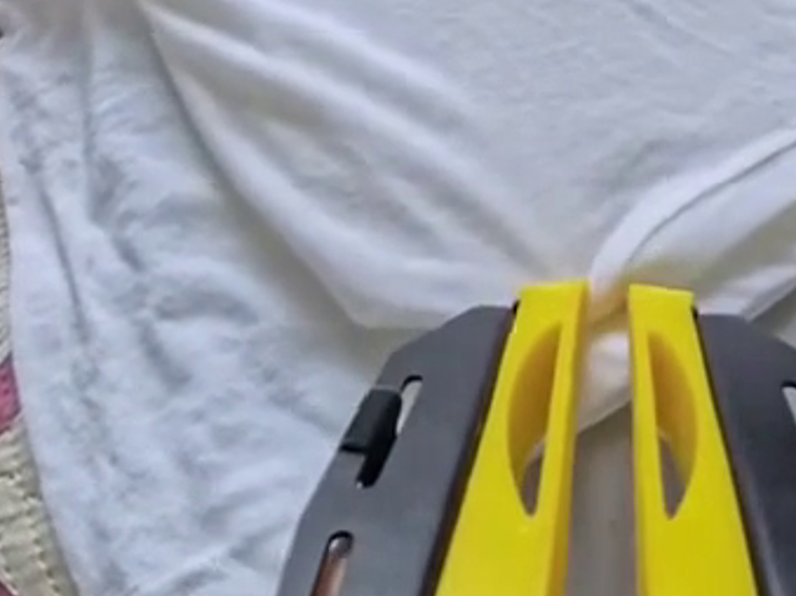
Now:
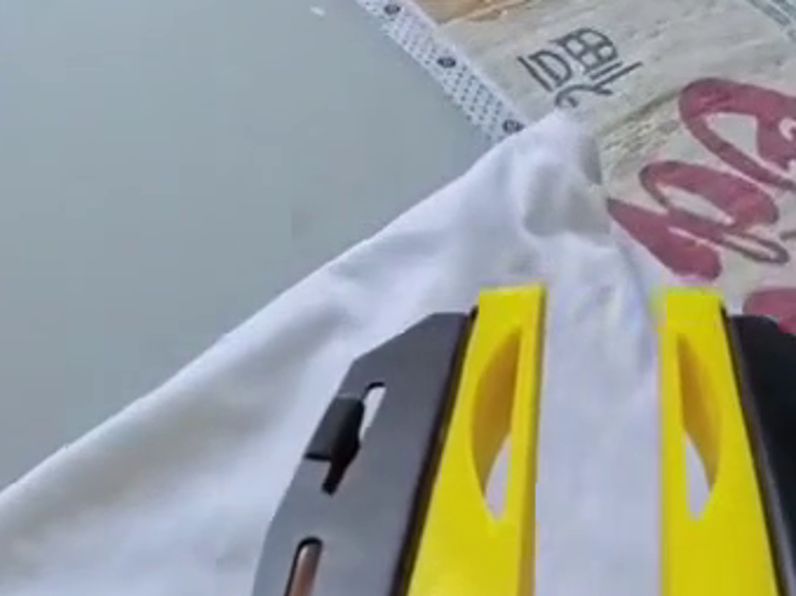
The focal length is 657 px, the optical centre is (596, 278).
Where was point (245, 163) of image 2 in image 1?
out of view
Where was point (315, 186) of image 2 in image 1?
out of view
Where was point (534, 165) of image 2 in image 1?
out of view
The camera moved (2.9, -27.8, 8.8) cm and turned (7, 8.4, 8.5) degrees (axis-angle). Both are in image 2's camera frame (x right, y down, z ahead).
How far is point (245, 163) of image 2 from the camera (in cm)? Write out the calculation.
Match in image 1: out of view, so can't triangulate
Depth by eye ~ 26.9 cm
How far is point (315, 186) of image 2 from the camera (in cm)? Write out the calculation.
Match in image 1: out of view, so can't triangulate
Depth by eye ~ 27.0 cm
